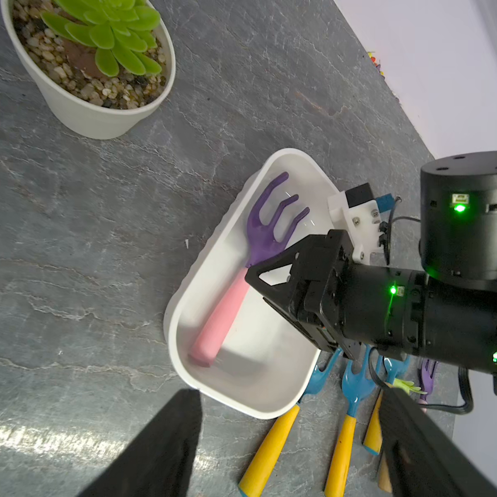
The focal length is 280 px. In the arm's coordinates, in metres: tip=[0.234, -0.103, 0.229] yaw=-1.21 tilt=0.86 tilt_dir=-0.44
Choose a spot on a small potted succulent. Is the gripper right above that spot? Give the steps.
Small potted succulent: pixel (82, 69)
Where the gripper would land: (286, 403)
Error right in the image ≈ -0.055 m
Error up in the image ≈ 0.162 m
Image right, in the arm's axes = (cos(yaw), sin(yaw)) = (cos(-1.21), sin(-1.21)) = (0.353, -0.936)
Image up, in the arm's axes = (-sin(yaw), cos(yaw)) = (0.936, 0.353)
Move = error right × image right + error up × image up = -0.055 × (0.353, -0.936) + 0.162 × (0.936, 0.353) = (0.132, 0.109) m
New position = tip + move = (0.234, -0.103) + (0.132, 0.109) = (0.366, 0.006) m
Distance to move = √(0.132² + 0.109²) = 0.171 m
Lined up (within 0.02 m)? 0.171 ≥ 0.02, so no
